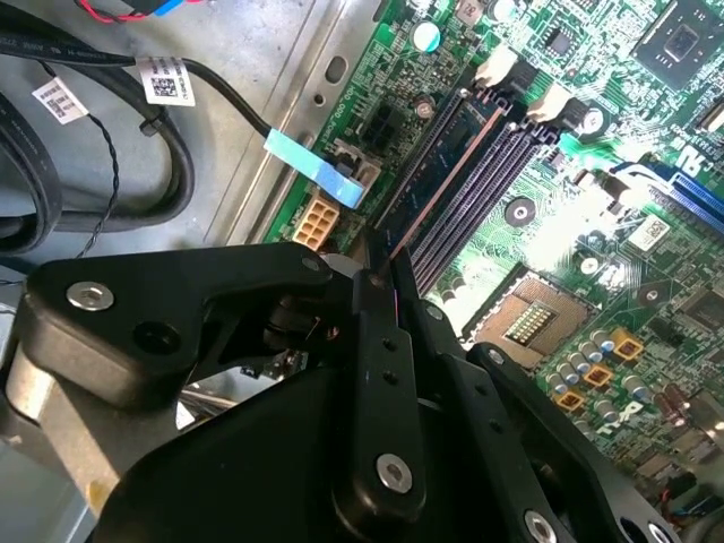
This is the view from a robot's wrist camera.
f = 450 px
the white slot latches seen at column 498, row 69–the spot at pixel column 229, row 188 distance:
107mm.
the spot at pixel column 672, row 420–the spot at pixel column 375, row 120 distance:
205mm.
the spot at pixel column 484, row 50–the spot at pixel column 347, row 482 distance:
136mm.
